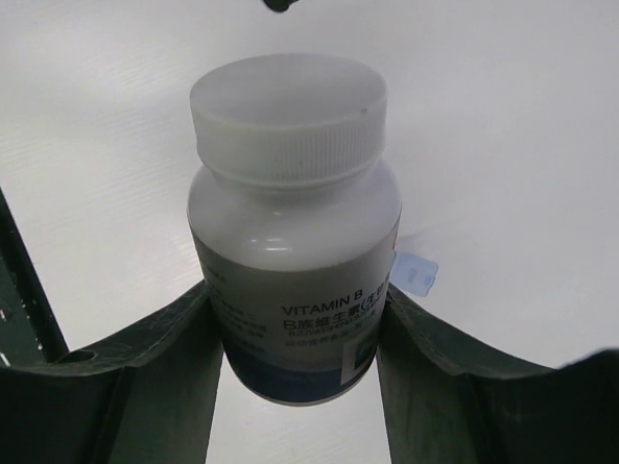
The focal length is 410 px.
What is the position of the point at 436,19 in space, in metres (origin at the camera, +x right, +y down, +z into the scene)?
(0.109, -0.183, 0.350)

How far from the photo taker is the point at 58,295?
33.3cm

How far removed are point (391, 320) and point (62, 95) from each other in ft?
1.119

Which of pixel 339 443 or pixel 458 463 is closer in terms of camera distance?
pixel 458 463

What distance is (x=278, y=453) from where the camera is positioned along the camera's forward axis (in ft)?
1.148

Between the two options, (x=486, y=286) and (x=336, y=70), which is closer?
(x=336, y=70)

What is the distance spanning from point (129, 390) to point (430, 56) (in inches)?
14.12

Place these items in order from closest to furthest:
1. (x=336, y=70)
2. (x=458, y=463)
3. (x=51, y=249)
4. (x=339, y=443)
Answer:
(x=458, y=463) < (x=336, y=70) < (x=51, y=249) < (x=339, y=443)

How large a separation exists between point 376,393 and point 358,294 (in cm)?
29.2

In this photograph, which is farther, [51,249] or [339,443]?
[339,443]

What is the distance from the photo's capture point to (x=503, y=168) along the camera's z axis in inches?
14.10

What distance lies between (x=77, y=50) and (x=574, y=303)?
479 millimetres

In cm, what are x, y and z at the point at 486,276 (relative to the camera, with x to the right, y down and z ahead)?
(15.6, 4.0, 36.0)

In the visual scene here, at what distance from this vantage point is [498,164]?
358mm

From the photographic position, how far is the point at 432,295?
0.356 meters

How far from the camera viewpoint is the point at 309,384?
111 mm

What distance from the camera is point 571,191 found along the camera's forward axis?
363mm

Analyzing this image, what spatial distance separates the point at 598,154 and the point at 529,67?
0.329 feet

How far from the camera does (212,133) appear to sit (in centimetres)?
7.5

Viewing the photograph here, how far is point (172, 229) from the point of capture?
33.9cm

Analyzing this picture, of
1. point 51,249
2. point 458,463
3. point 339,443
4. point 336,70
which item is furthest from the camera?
point 339,443

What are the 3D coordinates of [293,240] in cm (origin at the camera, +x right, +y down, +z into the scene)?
(-0.3, 0.2, 8.2)

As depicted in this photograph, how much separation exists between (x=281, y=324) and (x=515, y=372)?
5.0 cm
